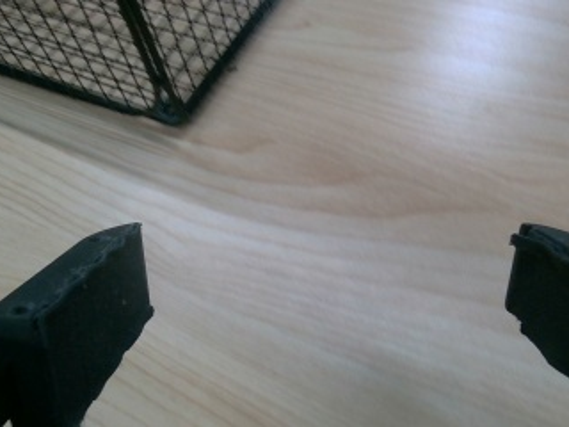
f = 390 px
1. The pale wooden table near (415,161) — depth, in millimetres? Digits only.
188
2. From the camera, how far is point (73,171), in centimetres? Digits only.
19.5
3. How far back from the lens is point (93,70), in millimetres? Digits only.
227
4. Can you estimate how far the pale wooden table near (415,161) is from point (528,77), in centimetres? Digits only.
9.2
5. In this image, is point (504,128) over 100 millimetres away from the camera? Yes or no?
yes
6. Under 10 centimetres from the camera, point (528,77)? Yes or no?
no
